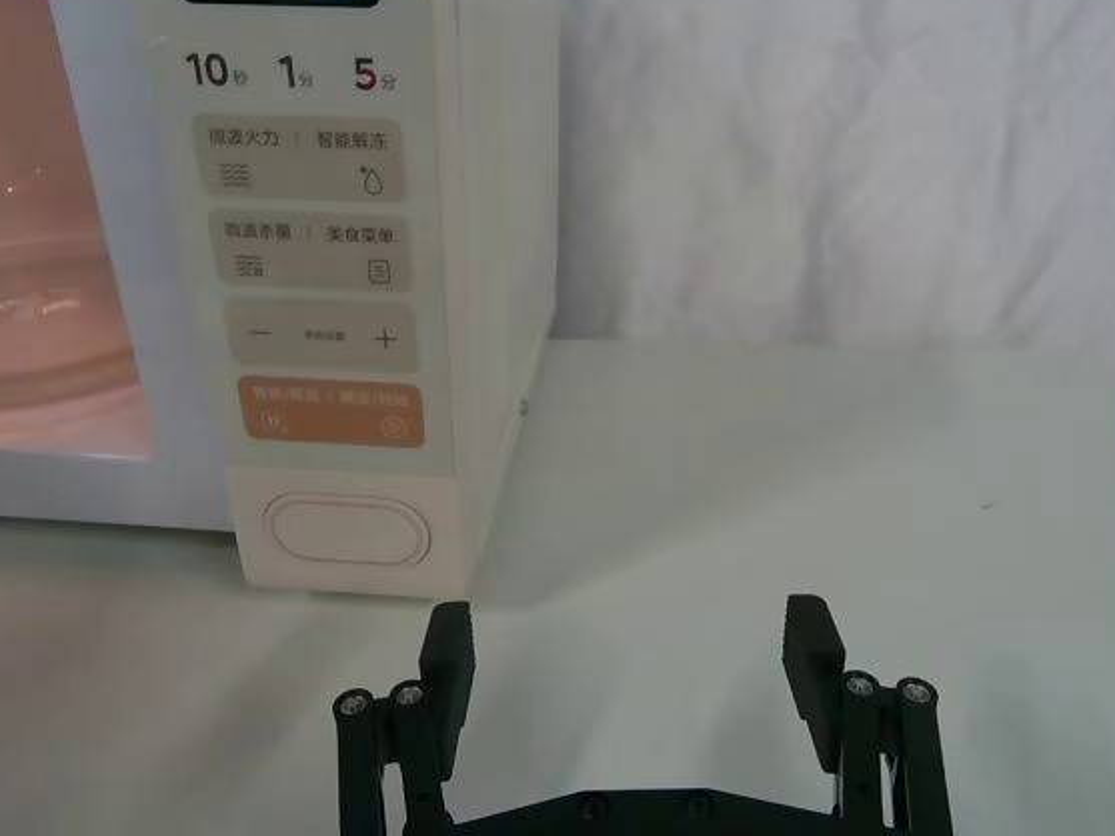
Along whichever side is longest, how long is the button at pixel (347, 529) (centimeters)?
About 5.6cm
